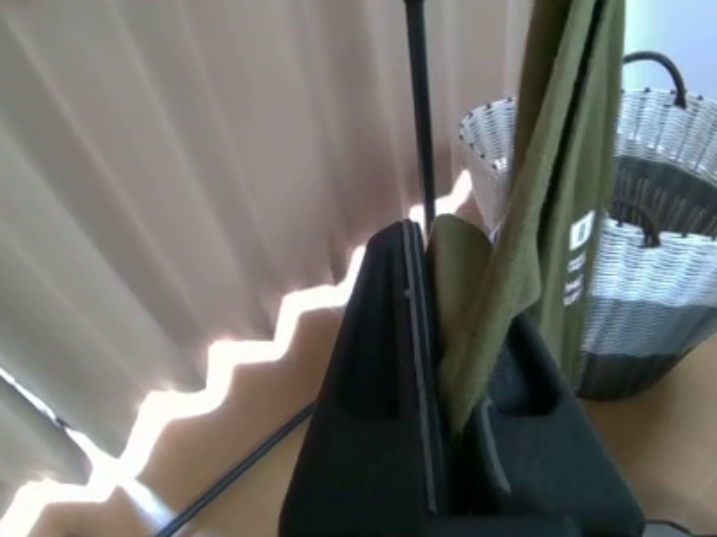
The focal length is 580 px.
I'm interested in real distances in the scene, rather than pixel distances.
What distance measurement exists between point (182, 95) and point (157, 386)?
54.2 centimetres

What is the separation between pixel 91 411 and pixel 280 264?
0.417m

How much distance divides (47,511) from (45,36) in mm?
814

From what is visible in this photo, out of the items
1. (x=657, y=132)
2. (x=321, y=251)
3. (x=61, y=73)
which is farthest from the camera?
(x=321, y=251)

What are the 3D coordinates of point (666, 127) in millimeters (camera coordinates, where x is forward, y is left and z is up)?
(918, -499, 230)

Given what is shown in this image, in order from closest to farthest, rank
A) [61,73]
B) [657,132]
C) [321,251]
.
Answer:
[61,73] < [657,132] < [321,251]

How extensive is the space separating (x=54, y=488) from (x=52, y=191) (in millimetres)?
581

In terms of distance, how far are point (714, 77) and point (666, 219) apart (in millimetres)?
414

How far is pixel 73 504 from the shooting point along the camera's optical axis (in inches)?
41.49

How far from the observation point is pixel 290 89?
938 mm

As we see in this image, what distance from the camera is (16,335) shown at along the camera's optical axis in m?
0.851

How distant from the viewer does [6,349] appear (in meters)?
0.846

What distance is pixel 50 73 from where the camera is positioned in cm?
70.9

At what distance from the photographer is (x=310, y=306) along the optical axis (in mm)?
1253

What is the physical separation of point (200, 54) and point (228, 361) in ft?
2.001

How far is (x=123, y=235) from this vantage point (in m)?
0.881

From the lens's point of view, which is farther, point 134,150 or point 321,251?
point 321,251

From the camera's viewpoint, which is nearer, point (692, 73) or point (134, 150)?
point (134, 150)

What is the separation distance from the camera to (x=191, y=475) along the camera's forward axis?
1.070m

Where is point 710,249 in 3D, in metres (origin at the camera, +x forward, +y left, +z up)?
(0.686, -0.428, 0.023)

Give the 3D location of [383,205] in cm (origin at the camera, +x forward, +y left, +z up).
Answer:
(124.1, -5.3, 13.6)

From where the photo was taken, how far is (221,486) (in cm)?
104.7

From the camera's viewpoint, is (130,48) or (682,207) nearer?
(130,48)
